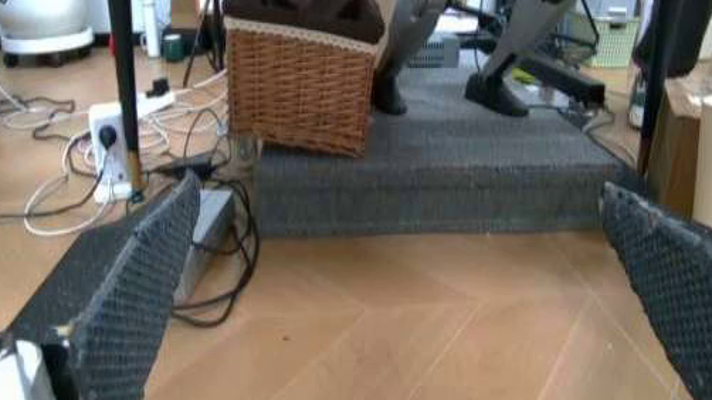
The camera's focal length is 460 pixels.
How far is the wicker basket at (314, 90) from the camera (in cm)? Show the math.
Real span ≈ 28.4 cm
Opposite edges: (228, 77), (368, 99)
Apparent span = √((368 − 228)² + (99 − 77)²) = 142 px
Distance from the camera = focal length × real span ÷ apparent span = 460 × 28.4 ÷ 142 = 92.0 cm
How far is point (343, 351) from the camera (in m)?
0.695
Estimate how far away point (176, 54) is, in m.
2.181
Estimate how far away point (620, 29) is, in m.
2.063
